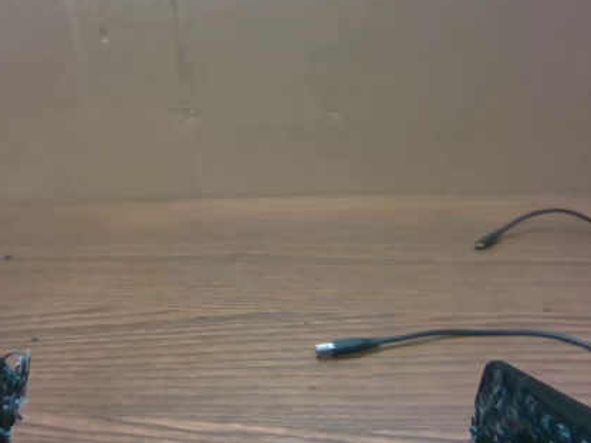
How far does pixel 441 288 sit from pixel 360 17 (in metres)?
0.324

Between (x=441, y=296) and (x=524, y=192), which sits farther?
(x=524, y=192)

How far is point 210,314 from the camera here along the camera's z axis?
0.410 metres

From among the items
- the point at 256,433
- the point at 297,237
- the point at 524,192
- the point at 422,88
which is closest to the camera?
the point at 256,433

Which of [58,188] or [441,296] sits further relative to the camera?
[58,188]

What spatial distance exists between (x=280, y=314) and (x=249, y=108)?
297 mm

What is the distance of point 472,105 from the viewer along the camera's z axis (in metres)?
0.581

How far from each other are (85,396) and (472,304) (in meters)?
0.324

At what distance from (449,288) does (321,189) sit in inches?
9.82

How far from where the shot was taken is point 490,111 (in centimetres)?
58.3

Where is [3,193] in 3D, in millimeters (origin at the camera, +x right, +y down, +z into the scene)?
(-444, -42, 661)

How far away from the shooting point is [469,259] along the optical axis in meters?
0.480

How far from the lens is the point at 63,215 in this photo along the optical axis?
2.006ft

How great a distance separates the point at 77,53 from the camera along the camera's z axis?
0.570 metres

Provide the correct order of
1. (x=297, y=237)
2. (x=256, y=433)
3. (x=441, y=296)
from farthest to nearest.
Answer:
(x=297, y=237) → (x=441, y=296) → (x=256, y=433)

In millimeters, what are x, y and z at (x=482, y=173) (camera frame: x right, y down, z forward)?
(240, -62, 618)

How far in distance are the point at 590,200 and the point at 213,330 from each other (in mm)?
489

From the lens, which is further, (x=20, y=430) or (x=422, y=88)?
(x=422, y=88)

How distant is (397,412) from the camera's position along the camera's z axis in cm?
31.4

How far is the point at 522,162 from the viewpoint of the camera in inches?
23.98

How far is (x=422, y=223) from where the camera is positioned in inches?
21.78

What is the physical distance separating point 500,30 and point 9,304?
0.608 metres

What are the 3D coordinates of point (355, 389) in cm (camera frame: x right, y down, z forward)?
(4.2, 11.9, 33.1)
